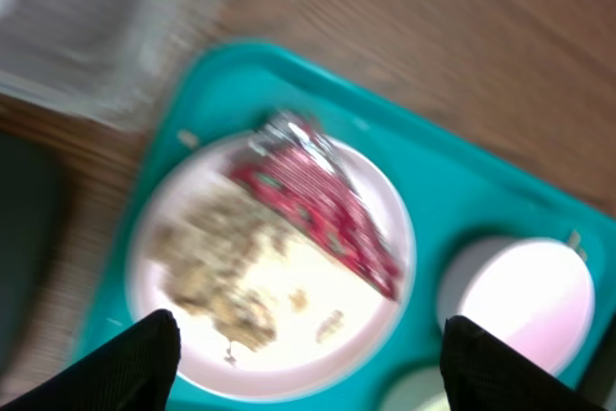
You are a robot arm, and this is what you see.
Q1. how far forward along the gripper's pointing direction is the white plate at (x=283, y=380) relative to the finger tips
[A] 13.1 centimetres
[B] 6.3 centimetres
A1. [A] 13.1 centimetres

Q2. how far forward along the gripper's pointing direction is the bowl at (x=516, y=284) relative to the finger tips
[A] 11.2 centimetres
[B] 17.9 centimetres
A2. [B] 17.9 centimetres

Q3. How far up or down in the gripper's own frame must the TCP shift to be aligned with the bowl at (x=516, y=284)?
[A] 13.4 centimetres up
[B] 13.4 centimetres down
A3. [B] 13.4 centimetres down

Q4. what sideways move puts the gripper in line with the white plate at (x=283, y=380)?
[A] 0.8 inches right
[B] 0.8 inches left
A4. [B] 0.8 inches left

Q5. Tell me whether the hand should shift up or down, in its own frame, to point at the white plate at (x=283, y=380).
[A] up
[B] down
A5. [B] down

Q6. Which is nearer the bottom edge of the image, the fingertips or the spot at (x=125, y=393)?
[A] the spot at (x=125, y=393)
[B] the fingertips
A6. [A] the spot at (x=125, y=393)

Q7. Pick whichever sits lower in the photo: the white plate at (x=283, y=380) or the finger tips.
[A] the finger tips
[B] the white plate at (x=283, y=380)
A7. [B] the white plate at (x=283, y=380)

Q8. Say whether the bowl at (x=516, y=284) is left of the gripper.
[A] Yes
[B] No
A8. [B] No

